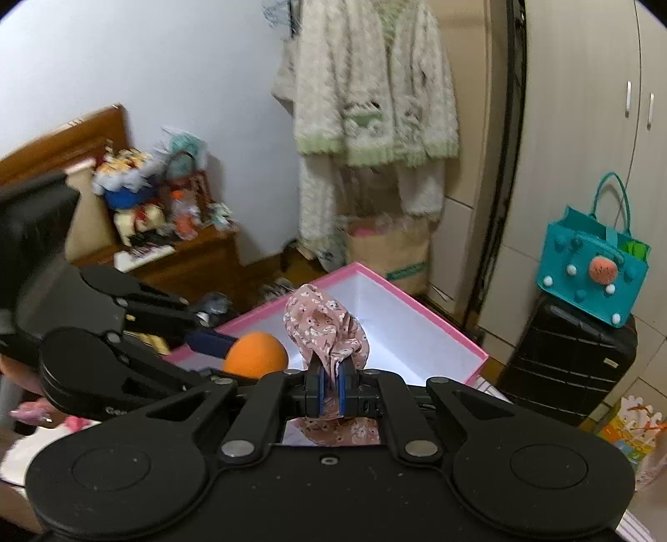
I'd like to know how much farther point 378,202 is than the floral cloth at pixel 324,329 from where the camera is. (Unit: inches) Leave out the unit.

49.7

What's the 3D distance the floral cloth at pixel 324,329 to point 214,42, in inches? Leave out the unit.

53.7

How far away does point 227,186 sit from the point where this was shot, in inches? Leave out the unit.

52.0

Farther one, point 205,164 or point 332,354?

point 205,164

